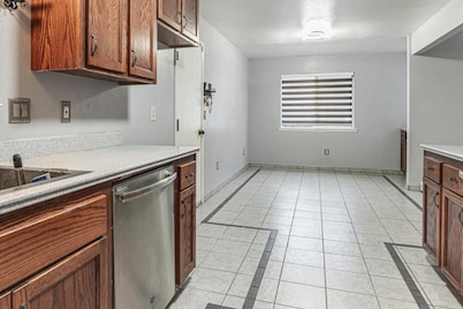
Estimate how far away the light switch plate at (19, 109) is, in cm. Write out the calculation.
Endpoints: (19, 97), (19, 123)
Real size ≈ 12.5 cm
Size in the image = 123 - 97 = 26 px
Focal length ≈ 340 px
Depth = focal length · real size / size in the image = 340 · 12.5 / 26 = 163.5 cm
